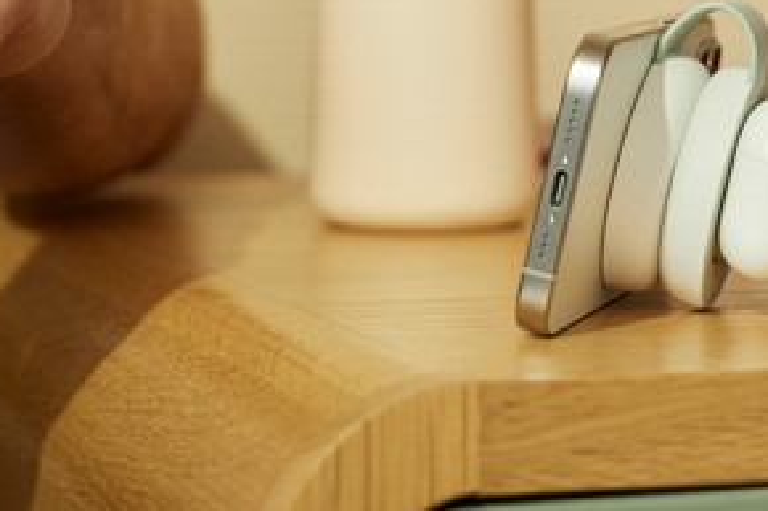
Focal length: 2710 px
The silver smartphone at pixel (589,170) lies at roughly 27.3 in from the camera.
